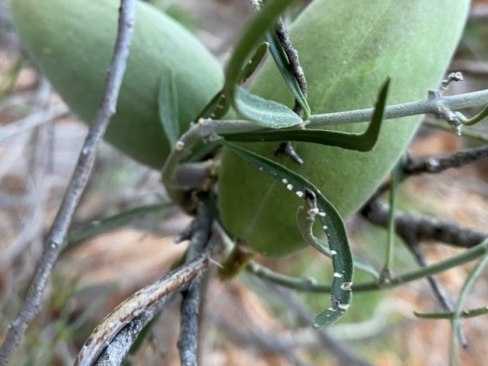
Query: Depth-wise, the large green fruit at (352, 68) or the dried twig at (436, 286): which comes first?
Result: large green fruit
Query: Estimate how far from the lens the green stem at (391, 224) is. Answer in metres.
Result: 0.205
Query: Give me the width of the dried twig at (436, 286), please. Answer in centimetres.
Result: 0.3
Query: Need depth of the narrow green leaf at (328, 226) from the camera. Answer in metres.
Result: 0.166
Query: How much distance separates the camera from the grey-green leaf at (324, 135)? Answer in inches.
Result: 6.3
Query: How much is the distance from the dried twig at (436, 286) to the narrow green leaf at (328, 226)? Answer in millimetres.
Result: 62
